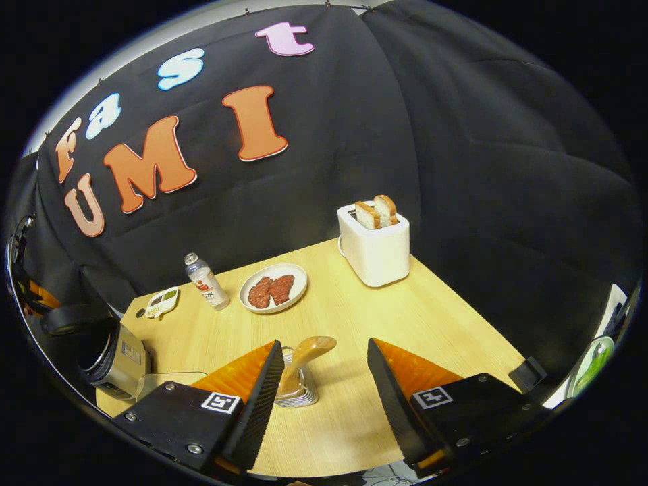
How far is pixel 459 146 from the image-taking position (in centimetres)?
54.4

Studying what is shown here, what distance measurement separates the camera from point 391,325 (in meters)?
0.380

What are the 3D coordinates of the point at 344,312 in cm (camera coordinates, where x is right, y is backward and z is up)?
(4.5, -45.0, -17.0)

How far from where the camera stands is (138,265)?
0.669 m

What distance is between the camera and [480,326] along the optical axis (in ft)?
0.982

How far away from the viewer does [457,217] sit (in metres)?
0.669

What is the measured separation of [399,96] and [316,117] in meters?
0.363

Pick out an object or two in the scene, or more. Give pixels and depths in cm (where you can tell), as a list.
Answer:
- white toaster (374,246): 43.7 cm
- light wooden table (426,317): 37.0 cm
- clear ribbed chopstick holder (298,393)
- tan wooden spoon (306,354): 18.3 cm

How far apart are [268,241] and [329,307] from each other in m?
0.415

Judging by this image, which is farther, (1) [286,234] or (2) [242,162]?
(1) [286,234]

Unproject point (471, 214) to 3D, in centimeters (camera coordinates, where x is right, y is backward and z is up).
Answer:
(49.8, -60.7, 11.0)

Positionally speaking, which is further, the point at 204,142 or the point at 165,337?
the point at 204,142

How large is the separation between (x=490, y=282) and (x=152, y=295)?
53.47 inches

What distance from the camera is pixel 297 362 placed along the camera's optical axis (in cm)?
19.3

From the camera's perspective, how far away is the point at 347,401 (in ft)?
0.817

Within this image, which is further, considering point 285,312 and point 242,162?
point 242,162

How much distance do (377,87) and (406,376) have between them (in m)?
0.914

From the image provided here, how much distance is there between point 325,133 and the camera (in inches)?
25.65
